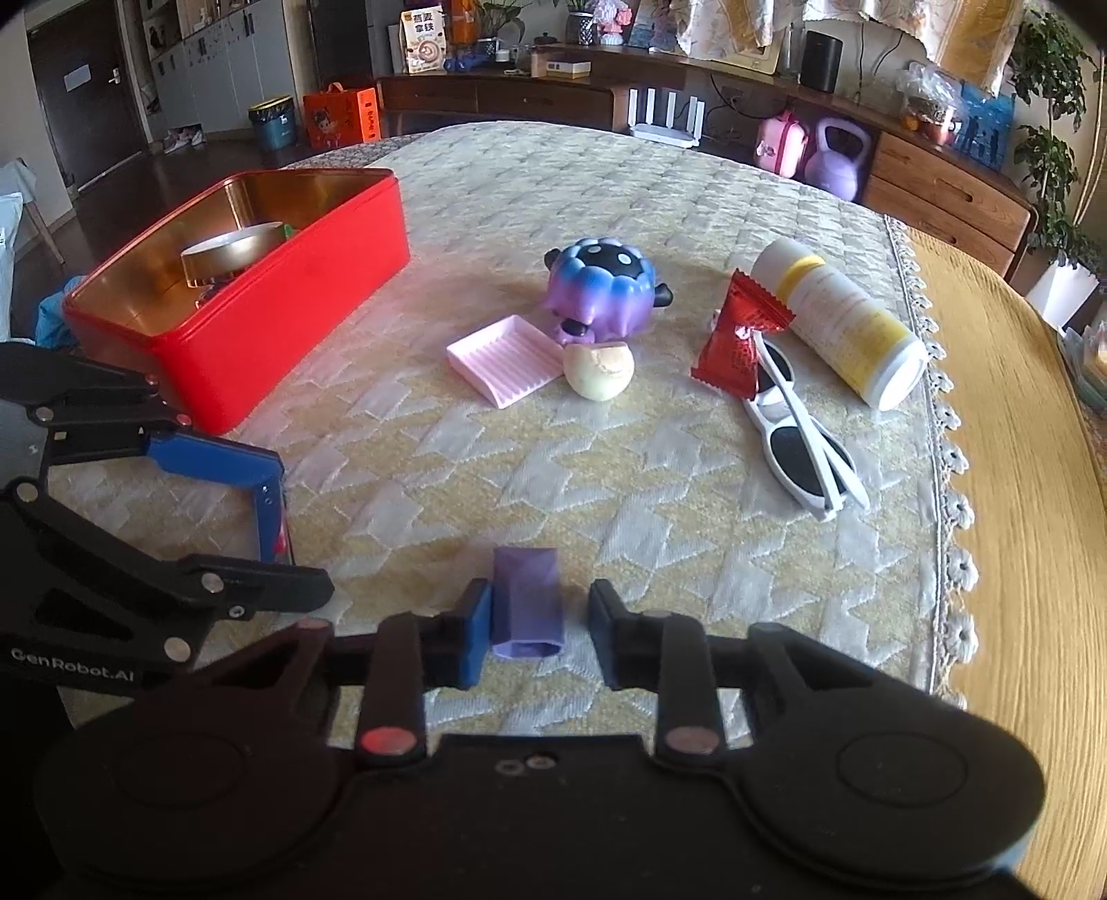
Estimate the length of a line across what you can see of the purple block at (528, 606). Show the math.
Physical size ≈ 3.2 cm
Edge pixels: (528, 548), (528, 658)
Apparent size = 658 - 548 = 110 px
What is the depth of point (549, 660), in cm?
15.4
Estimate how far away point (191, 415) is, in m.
0.202
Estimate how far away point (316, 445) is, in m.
0.211
